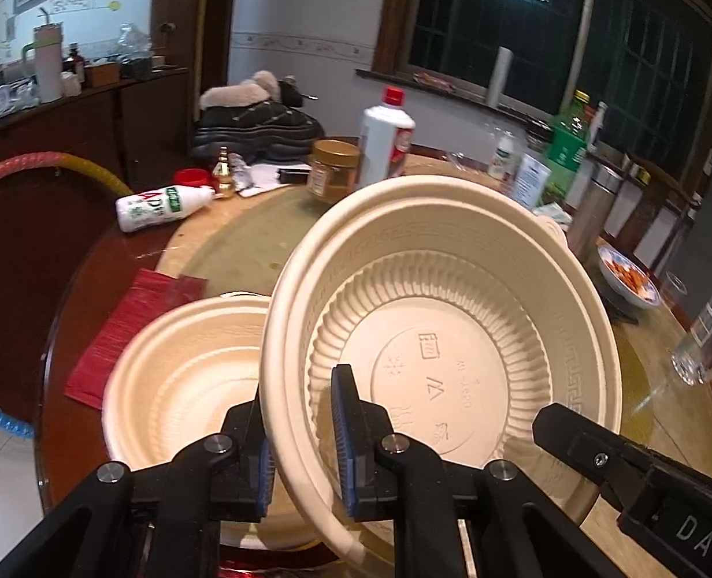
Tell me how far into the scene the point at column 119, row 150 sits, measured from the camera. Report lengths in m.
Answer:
approx. 1.03m
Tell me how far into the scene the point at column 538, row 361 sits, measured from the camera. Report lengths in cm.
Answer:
approx. 15cm
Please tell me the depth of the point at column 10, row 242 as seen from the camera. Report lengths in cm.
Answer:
approx. 64cm
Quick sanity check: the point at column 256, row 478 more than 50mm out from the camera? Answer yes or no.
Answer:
yes
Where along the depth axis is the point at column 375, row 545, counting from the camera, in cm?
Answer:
approx. 7cm
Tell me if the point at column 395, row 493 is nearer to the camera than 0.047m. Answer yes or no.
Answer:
no
